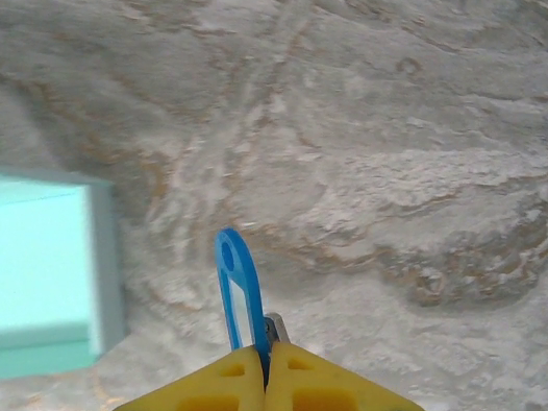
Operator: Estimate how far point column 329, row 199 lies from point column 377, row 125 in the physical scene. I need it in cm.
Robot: 5.7 centimeters
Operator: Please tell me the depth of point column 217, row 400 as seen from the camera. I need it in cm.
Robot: 7.0 centimeters
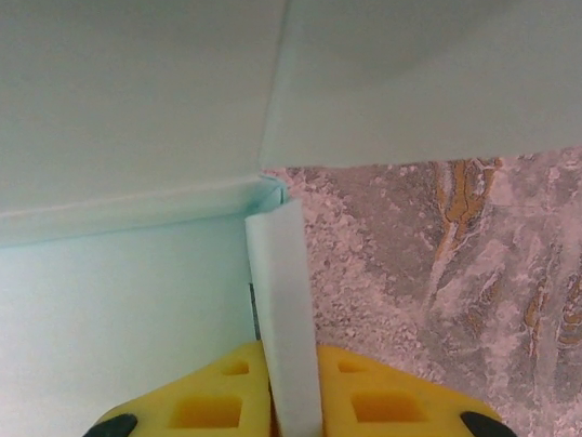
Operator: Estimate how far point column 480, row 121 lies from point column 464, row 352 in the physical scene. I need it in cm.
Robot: 6.1 centimeters
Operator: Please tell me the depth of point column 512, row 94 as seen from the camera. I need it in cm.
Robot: 11.1 centimeters
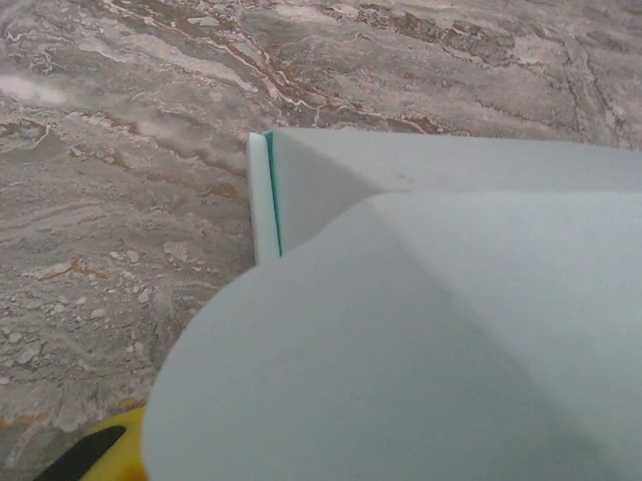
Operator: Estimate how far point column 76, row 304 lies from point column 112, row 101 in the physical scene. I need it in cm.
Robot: 9.7 centimeters
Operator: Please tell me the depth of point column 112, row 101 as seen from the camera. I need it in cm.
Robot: 18.0 centimeters
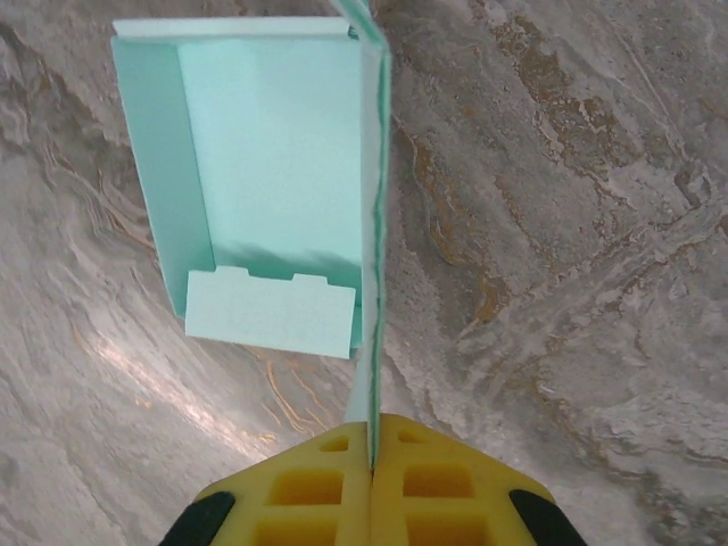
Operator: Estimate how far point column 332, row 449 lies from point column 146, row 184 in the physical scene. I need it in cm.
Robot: 18.7 centimeters
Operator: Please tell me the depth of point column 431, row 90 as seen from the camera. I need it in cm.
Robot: 28.4 centimeters
